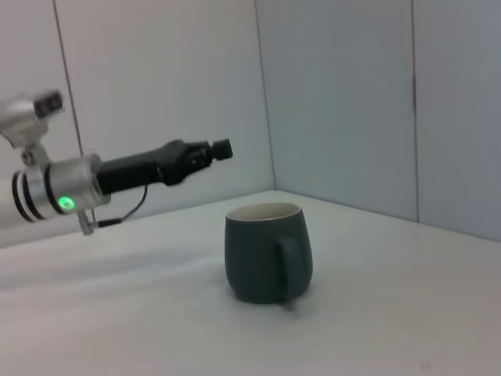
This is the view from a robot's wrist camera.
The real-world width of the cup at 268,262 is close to 9 centimeters.
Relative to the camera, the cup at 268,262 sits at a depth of 48 centimeters.
